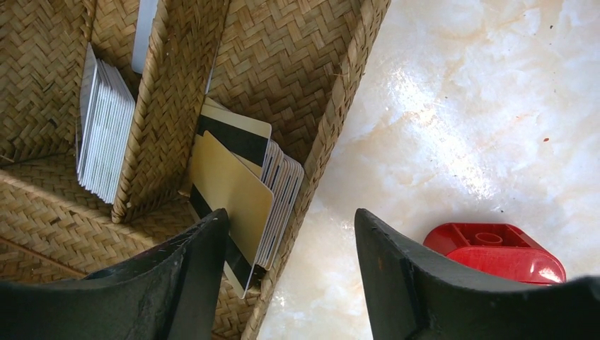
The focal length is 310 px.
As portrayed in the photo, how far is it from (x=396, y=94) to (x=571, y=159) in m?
0.105

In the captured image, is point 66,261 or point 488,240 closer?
point 488,240

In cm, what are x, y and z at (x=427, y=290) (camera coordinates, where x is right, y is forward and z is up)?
(2.8, 6.8, -2.6)

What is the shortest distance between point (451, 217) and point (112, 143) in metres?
0.194

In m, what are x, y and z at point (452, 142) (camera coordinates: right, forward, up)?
(0.090, 0.180, 0.017)

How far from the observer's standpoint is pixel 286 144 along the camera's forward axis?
7.69 inches

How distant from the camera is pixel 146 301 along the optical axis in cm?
6.6

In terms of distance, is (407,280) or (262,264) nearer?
(407,280)

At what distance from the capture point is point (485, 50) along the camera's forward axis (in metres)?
0.166

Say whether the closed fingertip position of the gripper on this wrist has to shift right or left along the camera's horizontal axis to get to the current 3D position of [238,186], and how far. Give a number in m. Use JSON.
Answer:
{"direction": "left", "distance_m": 0.025}

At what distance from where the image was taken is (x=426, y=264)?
0.082m

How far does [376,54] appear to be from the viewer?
17.6cm

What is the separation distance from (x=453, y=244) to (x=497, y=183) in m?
0.048

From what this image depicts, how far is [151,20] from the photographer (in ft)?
0.609

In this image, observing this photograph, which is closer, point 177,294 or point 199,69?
point 177,294

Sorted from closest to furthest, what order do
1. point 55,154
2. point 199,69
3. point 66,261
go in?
point 199,69
point 55,154
point 66,261

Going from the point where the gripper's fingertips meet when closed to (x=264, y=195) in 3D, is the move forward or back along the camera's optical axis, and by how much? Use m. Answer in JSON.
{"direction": "back", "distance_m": 0.021}

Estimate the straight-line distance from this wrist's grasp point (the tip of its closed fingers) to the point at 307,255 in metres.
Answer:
0.074

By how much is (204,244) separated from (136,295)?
4.5 cm

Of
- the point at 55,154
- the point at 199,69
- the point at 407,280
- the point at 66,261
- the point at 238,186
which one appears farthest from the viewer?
the point at 66,261

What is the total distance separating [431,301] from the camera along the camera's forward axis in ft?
0.217

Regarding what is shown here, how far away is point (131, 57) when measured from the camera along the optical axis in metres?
0.193

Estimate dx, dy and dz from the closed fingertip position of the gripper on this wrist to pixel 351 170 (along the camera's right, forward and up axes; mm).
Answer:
(36, 45, 22)

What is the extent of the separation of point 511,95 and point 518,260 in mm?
89

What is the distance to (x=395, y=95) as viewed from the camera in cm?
17.9

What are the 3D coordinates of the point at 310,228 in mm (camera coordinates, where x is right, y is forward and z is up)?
(7, 207, -38)

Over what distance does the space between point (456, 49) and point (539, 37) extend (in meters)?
0.041
